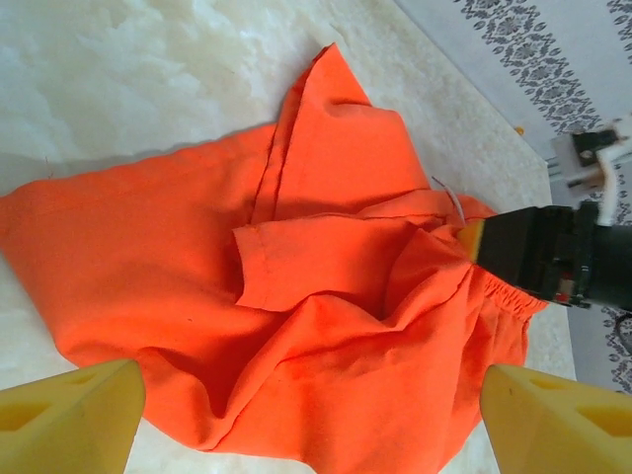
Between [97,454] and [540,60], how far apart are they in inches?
27.63

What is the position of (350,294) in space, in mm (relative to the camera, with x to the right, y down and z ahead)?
(27, 36, 255)

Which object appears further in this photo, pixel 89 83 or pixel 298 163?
pixel 298 163

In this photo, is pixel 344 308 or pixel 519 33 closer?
pixel 344 308

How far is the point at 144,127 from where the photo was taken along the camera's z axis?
0.720 feet

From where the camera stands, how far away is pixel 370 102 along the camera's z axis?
1.141 feet

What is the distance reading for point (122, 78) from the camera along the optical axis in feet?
0.710

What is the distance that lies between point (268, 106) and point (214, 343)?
17.4 cm

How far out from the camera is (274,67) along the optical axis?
0.982 ft

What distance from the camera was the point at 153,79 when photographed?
229mm

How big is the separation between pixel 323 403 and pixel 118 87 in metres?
0.212

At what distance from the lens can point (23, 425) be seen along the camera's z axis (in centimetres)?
6.6

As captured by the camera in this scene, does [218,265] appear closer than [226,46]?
Yes

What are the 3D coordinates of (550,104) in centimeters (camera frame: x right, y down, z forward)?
(41.3, -23.3, 65.8)

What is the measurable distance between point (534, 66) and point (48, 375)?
699 mm

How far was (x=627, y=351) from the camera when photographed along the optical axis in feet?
2.140

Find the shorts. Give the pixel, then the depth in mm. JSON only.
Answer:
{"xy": [326, 296], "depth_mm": 236}

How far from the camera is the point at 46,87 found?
18.9cm
